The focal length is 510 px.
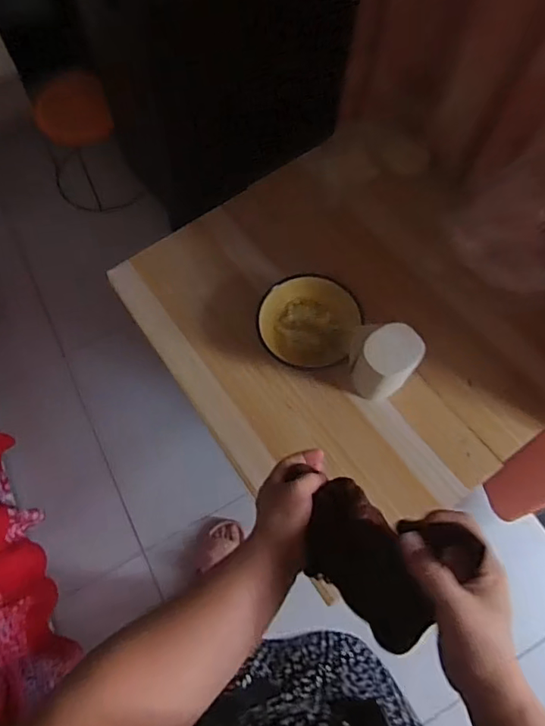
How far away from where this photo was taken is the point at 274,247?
0.977m

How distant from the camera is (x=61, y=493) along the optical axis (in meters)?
1.302

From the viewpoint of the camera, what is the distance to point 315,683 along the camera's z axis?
70.8 centimetres

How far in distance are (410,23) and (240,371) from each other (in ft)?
2.382

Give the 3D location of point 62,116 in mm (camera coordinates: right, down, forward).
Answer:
(-638, -752, 1432)

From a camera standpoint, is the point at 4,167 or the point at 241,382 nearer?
the point at 241,382

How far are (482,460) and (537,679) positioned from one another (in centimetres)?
77.4

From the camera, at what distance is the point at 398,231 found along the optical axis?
955mm

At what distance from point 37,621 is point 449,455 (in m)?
0.926

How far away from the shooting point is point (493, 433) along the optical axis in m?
0.867

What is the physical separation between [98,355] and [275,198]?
2.544ft

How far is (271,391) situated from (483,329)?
0.395m

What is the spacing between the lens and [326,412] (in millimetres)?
876

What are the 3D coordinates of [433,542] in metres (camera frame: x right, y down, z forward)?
(0.113, 0.125, 0.389)

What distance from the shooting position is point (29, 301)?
151.3 centimetres

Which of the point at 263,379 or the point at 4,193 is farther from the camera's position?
the point at 4,193

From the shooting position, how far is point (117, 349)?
148.5 cm

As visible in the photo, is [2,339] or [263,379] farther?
[2,339]

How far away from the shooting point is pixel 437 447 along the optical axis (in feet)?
2.809

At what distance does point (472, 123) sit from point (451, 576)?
2.777ft

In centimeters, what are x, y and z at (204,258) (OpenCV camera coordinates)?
(-14.0, -21.3, 98.6)
